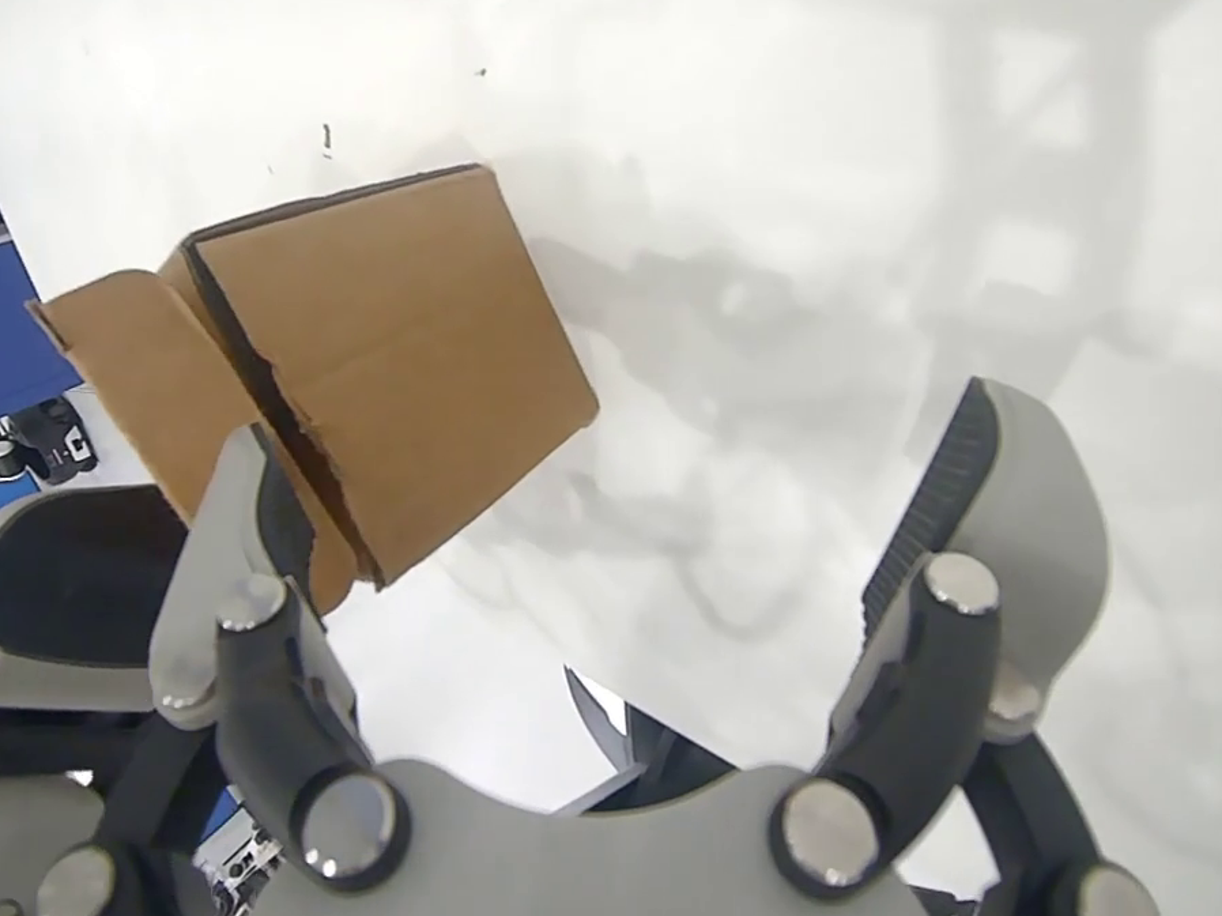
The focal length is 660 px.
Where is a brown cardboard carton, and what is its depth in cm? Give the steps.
Pixel: (388, 328)
Edges: (153, 472), (541, 290)
Span in pixels = sqrt((541 - 153)^2 + (472 - 290)^2) = 429 px
True span ≈ 10.0 cm
Depth = focal length * true span / span in pixels = 660 * 10.0 / 429 = 15.4 cm
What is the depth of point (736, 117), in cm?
13.1
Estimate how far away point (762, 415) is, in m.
0.158
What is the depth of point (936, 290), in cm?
12.4
